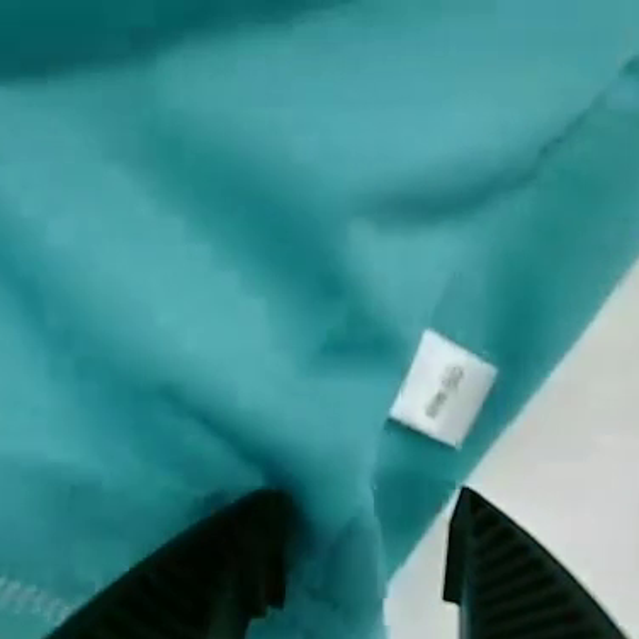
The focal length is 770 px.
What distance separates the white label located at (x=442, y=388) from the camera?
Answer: 12.9cm
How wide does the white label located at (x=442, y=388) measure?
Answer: 1.4cm
